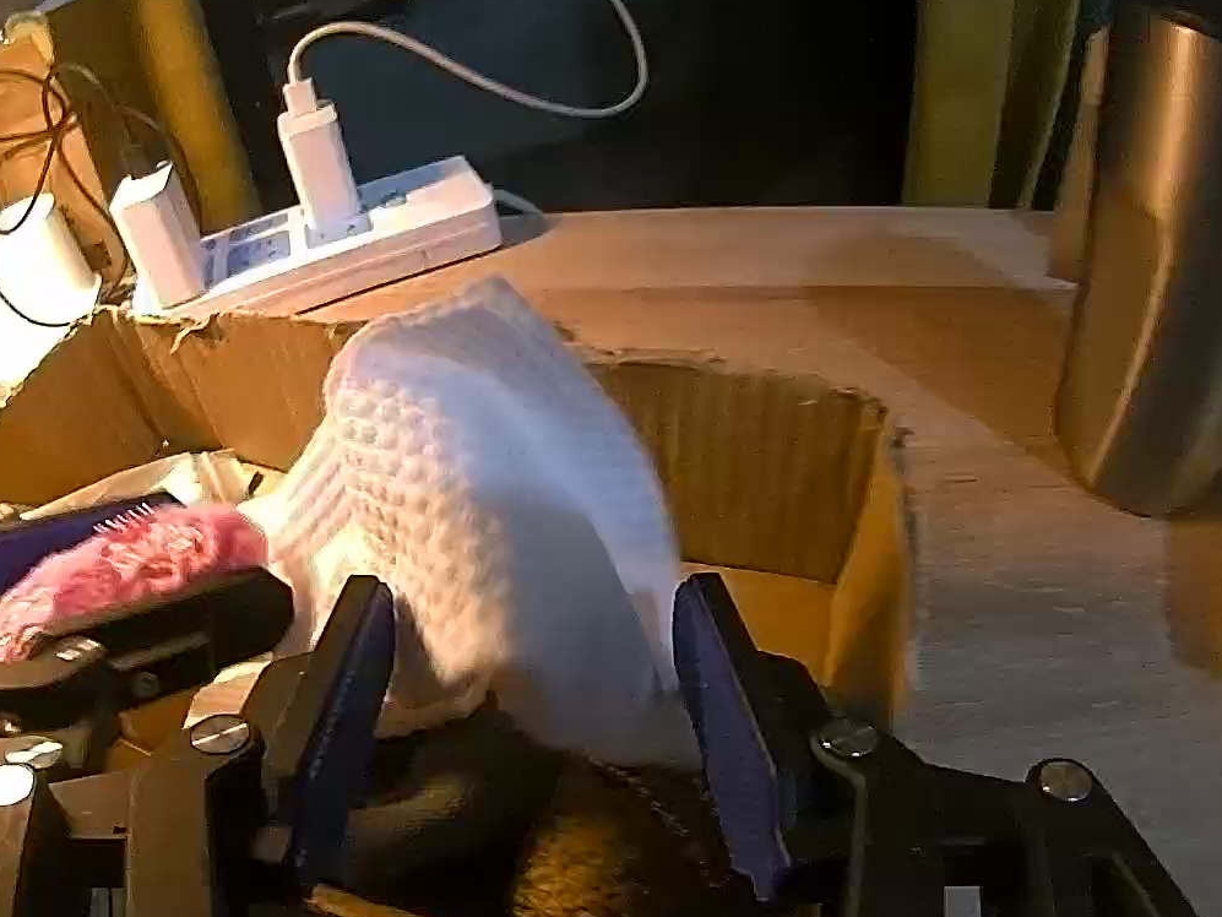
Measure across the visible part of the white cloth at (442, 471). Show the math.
Actual size ≈ 7.7 cm
Opposite edges: (387, 318), (541, 740)
Size in the image = √((541 - 387)² + (740 - 318)²) = 449 px
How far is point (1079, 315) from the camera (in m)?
0.190
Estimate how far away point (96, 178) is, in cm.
38.2
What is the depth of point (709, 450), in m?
0.178
